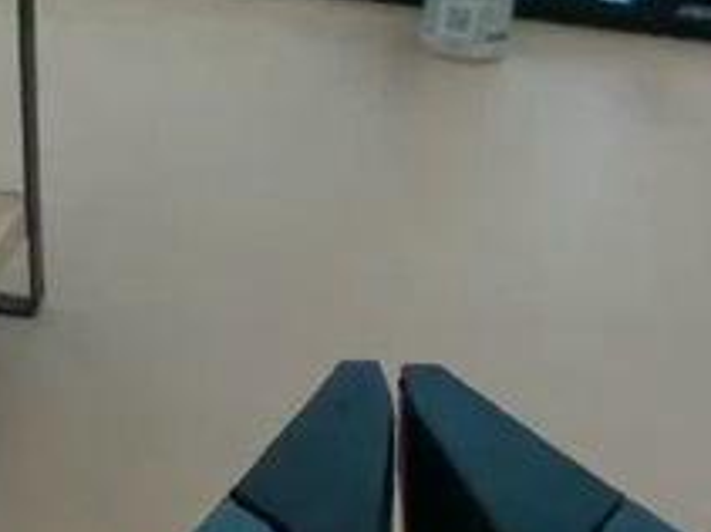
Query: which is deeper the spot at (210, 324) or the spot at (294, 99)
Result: the spot at (294, 99)
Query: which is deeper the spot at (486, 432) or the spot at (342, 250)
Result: the spot at (342, 250)
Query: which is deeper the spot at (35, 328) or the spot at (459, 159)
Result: the spot at (459, 159)
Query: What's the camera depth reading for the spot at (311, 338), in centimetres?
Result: about 38.9 centimetres
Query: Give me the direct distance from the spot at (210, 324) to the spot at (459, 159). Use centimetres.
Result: about 19.3 centimetres
